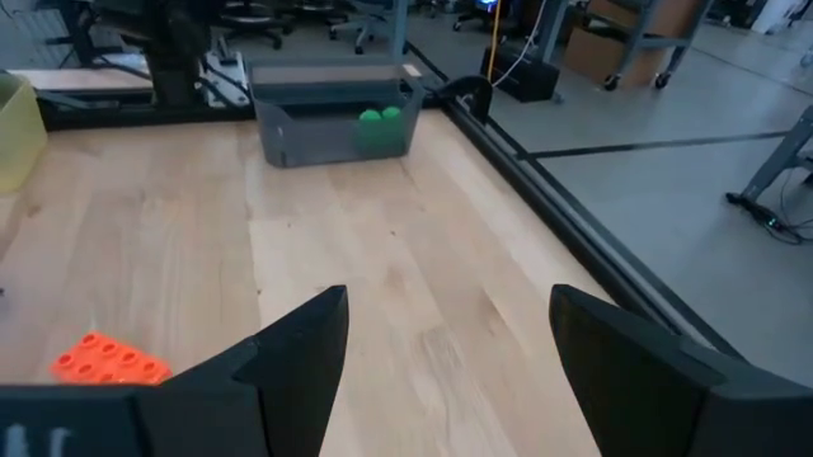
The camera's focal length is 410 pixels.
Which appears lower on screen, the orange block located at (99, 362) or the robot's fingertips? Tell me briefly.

In the picture, the orange block located at (99, 362) appears lower than the robot's fingertips.

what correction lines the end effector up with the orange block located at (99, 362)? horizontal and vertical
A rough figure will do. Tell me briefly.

Shift it 20 cm to the left and 11 cm down.

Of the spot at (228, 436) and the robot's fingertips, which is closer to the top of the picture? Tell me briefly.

The robot's fingertips are nearer the top of the picture than the spot at (228, 436).

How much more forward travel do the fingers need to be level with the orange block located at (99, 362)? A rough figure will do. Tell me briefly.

Looks like 11 cm.

